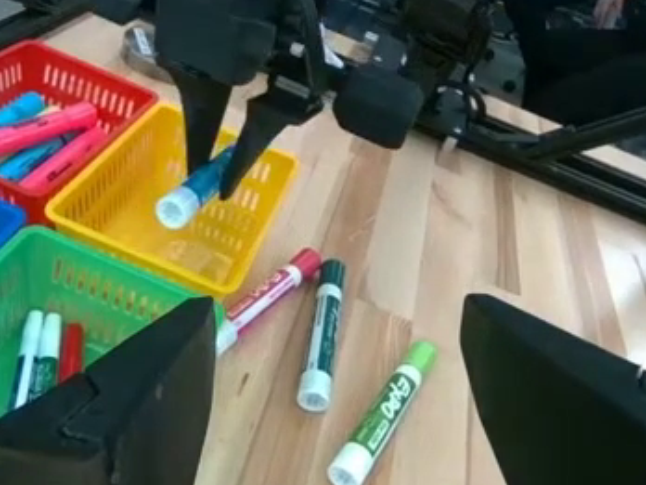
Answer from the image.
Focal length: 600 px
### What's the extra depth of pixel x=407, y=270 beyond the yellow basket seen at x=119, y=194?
~76 mm

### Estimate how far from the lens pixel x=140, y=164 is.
~422 mm

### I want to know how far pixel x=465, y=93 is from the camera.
~681 mm

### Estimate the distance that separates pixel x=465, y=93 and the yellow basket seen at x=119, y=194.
~428 mm

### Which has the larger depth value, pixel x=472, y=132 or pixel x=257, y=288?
pixel x=472, y=132

